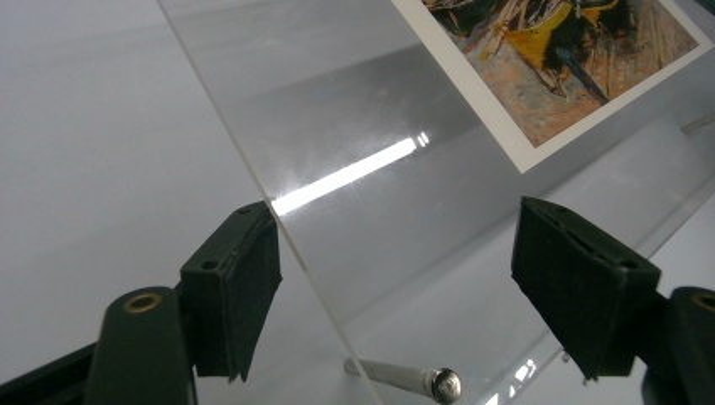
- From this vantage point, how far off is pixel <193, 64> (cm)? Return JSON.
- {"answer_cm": 19.8}
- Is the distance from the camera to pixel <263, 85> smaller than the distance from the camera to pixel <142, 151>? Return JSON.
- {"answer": false}
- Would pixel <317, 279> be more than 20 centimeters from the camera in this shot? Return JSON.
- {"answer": false}
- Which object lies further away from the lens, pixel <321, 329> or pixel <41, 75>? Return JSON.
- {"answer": "pixel <41, 75>"}
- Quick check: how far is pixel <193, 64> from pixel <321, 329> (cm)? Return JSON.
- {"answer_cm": 15.5}
